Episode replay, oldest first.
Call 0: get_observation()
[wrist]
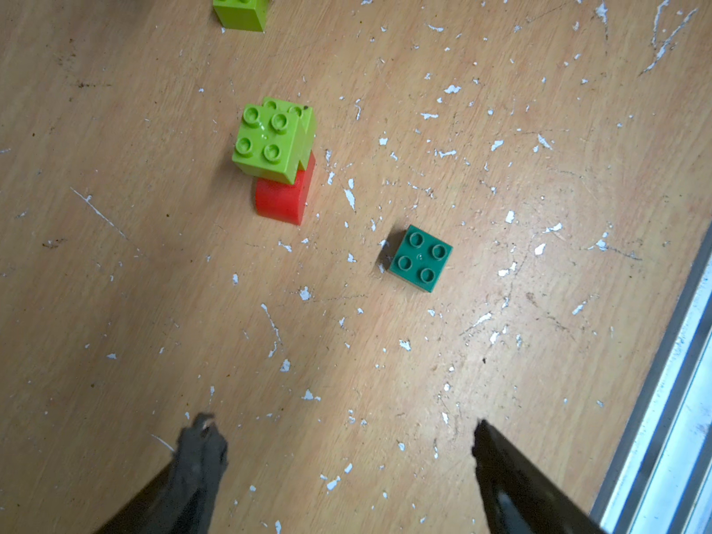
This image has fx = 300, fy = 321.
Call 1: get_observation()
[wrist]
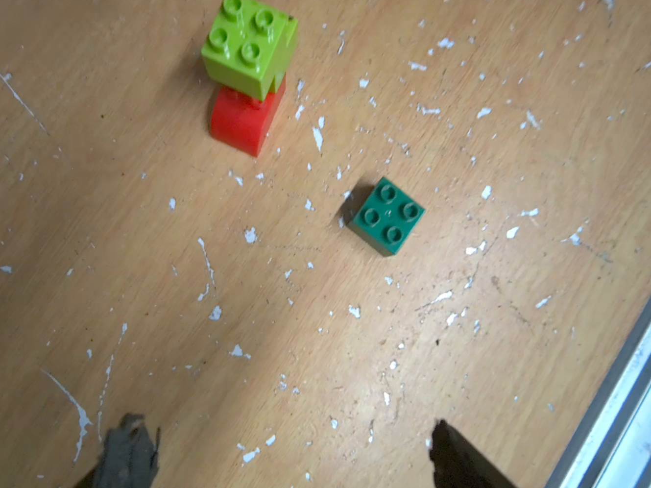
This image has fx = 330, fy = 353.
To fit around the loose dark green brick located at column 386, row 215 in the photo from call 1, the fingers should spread 1.2 in.
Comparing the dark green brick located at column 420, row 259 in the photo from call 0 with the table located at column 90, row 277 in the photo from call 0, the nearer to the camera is the dark green brick.
